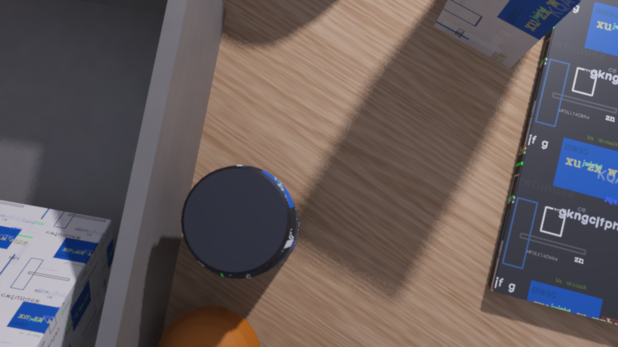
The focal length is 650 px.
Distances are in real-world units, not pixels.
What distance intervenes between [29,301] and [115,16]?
24.0cm

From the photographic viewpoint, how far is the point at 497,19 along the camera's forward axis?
0.446 metres

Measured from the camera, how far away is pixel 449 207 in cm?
49.7

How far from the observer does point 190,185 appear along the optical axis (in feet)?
1.625

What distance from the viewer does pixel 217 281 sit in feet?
1.617

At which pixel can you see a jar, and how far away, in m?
(240, 222), 0.387 m

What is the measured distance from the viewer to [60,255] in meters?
0.423

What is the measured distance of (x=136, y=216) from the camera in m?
0.379

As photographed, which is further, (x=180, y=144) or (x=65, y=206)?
(x=65, y=206)

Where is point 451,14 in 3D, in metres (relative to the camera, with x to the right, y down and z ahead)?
(0.105, -0.118, 0.477)

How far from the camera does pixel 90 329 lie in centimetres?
48.7

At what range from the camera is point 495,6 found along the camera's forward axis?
43.1 cm

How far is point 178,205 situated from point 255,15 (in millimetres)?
167

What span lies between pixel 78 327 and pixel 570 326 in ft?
1.162

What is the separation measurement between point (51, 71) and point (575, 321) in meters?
0.449

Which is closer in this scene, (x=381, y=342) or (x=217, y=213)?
(x=217, y=213)

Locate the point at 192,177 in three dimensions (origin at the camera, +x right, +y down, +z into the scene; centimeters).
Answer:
(-9.0, 0.3, 49.8)
